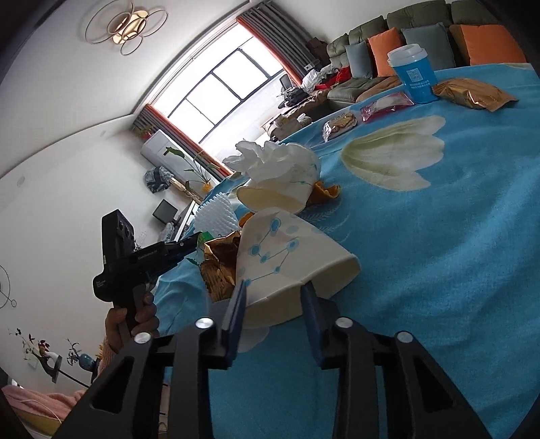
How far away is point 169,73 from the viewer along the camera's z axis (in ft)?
7.888

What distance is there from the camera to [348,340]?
2.53 inches

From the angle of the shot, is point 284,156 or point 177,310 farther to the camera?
point 177,310

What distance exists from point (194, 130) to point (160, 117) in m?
1.457

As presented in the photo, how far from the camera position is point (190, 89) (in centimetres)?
365.0

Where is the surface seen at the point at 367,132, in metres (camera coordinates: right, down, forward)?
(0.116, -0.123, 0.211)

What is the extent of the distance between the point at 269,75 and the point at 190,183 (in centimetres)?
303.6

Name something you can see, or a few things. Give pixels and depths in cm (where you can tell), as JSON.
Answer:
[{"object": "pink packet", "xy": [386, 106], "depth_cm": 20.8}, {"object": "gold snack bag", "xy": [472, 93]}, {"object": "gold wrapper", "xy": [219, 266]}, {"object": "white lid", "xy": [407, 54]}, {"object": "biscuit packet", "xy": [339, 125], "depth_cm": 25.2}]

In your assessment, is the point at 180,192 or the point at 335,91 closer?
the point at 335,91

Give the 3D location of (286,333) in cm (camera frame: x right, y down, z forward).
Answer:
(1.0, 6.8, 13.0)

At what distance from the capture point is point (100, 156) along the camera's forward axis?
2137mm

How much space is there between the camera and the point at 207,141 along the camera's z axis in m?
4.468

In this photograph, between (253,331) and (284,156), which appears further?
(284,156)

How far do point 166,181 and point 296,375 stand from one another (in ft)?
11.161

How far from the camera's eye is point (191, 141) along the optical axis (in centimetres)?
327.4

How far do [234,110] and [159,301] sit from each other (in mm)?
4909

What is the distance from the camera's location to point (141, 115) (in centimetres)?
280.7

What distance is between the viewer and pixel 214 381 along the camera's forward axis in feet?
0.460
